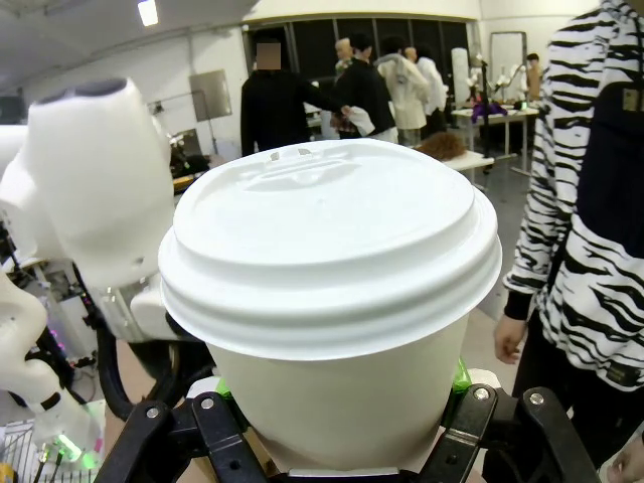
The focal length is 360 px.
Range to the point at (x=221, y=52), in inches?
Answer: about 217.0 in
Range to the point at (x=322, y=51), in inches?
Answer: about 239.6 in
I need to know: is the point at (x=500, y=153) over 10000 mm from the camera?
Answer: no
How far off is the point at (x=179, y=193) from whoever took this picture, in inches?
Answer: about 78.7 in
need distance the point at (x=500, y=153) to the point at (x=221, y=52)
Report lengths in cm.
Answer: about 485.2 cm
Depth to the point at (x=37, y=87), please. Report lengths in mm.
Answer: about 4269 mm
